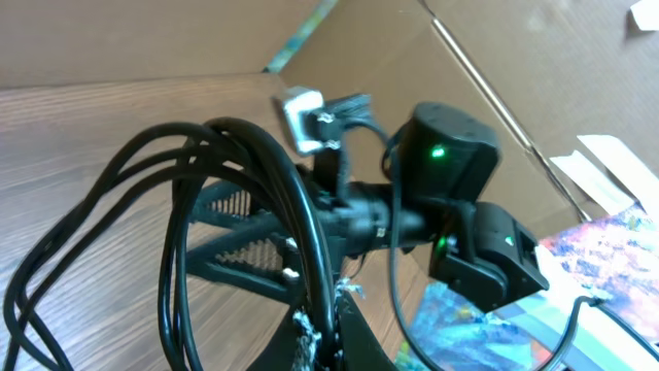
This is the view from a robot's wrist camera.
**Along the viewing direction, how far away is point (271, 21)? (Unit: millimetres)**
789 mm

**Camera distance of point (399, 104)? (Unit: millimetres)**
912 mm

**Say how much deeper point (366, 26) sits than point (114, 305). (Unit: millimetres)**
435 mm

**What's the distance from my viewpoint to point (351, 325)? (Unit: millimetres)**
70 mm

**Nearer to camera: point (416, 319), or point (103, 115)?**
point (103, 115)

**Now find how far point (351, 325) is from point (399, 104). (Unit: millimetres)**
897 mm

